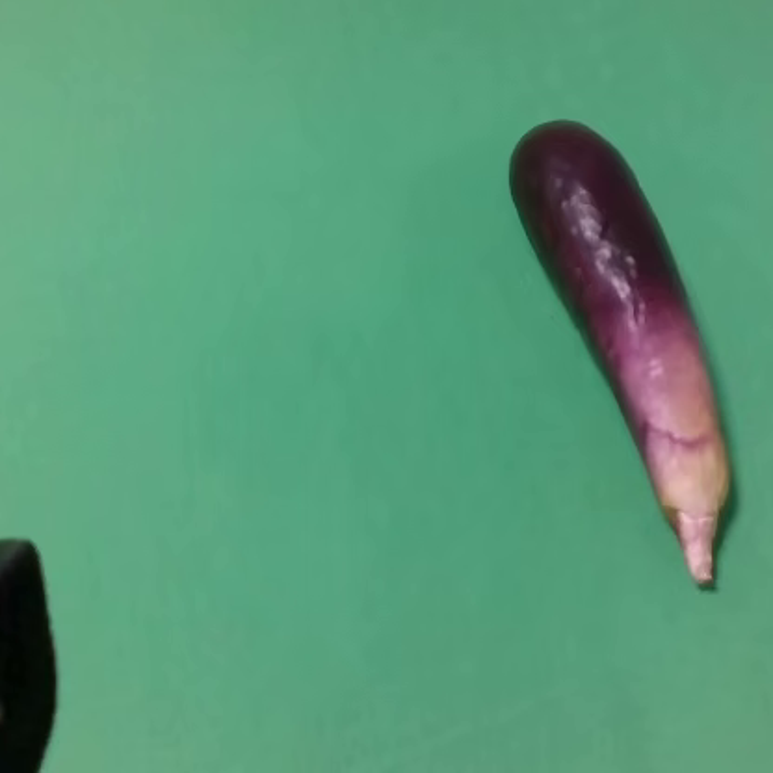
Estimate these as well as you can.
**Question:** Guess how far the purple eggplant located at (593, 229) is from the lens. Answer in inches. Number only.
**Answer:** 12.8

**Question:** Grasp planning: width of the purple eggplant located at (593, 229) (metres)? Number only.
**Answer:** 0.030

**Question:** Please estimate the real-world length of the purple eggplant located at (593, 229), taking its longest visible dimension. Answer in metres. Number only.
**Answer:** 0.124

